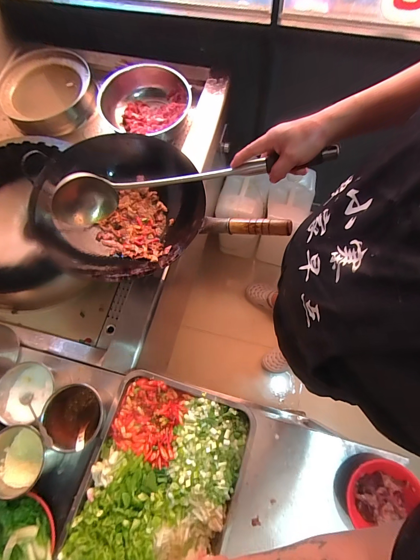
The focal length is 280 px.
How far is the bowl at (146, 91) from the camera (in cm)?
90.1
